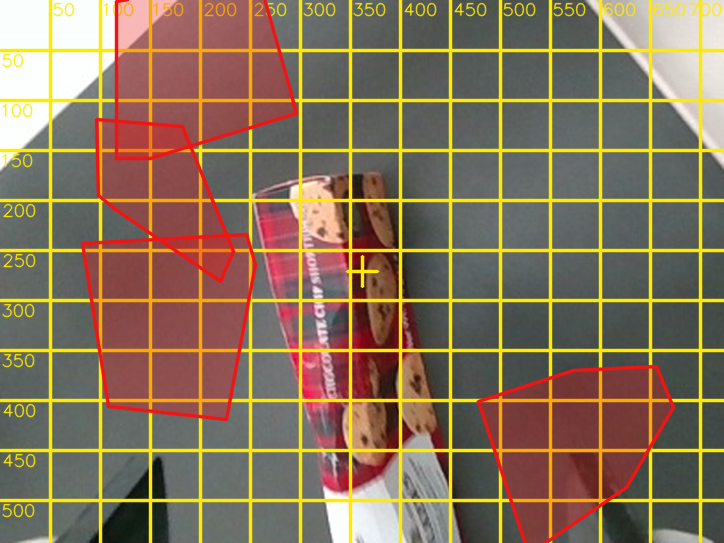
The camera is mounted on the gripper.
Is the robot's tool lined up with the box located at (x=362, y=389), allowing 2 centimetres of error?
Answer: no
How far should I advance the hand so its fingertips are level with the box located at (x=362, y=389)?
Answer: 14.8 centimetres
